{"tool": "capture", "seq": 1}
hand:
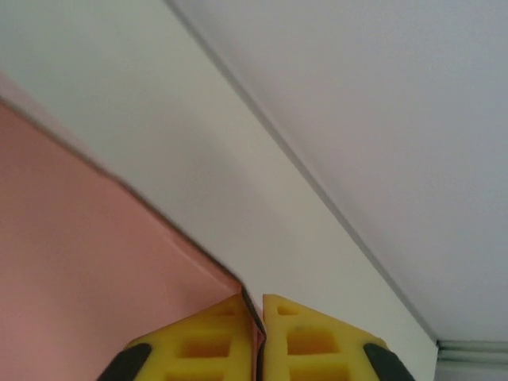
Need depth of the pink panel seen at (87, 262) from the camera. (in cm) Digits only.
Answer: 27.1
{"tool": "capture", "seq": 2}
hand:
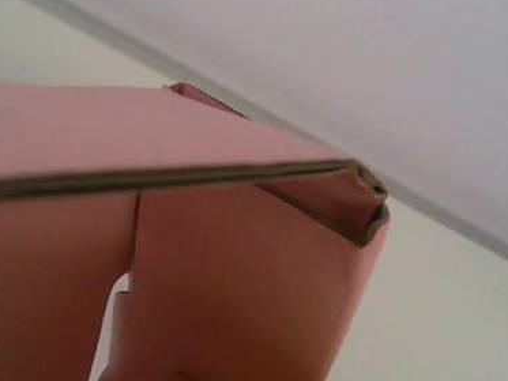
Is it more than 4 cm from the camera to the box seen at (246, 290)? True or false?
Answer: true
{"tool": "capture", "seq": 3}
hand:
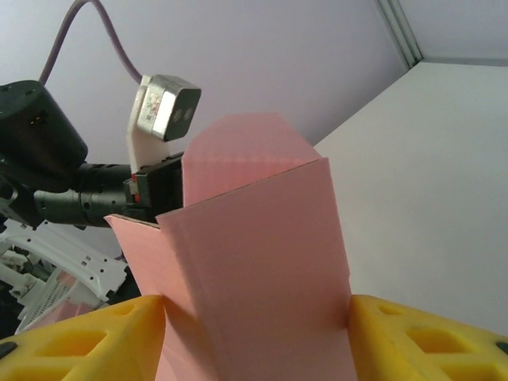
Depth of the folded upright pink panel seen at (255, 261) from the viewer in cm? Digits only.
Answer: 8.2
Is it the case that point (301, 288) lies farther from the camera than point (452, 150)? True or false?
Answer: false
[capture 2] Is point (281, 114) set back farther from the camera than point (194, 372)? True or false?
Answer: true
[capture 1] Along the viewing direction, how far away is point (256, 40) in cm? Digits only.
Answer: 47.7
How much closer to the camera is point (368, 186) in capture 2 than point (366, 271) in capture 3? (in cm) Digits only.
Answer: 34.6
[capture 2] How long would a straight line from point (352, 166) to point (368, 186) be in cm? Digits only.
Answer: 0.3
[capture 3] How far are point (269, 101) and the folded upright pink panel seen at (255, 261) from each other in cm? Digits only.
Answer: 74.1
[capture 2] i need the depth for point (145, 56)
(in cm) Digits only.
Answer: 41.4
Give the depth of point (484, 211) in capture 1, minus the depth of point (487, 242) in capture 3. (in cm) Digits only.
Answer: 9.8
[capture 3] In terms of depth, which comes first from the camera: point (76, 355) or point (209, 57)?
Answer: point (76, 355)
